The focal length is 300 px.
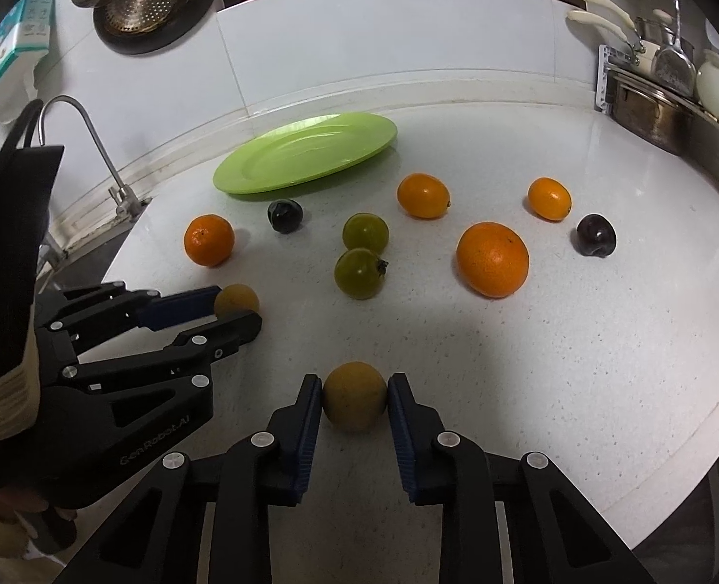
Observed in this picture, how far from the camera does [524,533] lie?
0.045 m

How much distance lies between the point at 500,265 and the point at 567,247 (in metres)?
0.085

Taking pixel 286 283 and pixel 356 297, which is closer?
pixel 356 297

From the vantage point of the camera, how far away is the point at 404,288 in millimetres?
170

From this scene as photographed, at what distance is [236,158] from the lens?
33.7cm

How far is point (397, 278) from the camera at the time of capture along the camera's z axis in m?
0.176

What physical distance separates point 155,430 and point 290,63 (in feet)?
1.603

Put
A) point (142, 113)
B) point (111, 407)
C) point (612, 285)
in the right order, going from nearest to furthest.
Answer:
point (111, 407) < point (612, 285) < point (142, 113)

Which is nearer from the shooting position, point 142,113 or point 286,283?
point 286,283

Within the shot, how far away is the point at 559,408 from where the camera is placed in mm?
108

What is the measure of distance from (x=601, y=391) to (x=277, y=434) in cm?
14.5

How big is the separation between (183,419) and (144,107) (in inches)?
20.81

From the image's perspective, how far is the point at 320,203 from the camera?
248 mm

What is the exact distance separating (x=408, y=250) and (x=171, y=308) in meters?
0.148

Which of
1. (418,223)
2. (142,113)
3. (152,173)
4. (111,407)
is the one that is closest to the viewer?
(111,407)

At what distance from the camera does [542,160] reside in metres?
0.256

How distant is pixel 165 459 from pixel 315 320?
0.113 m

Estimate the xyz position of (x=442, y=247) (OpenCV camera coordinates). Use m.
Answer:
(0.053, -0.029, 0.187)

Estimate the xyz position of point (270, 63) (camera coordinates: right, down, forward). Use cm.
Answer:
(-13.4, -35.2, 34.9)

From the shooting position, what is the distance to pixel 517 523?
0.163 feet

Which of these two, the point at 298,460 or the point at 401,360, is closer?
the point at 298,460

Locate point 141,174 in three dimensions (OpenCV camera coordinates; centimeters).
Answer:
(-39.2, -21.7, 41.1)

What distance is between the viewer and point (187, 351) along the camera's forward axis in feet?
0.354
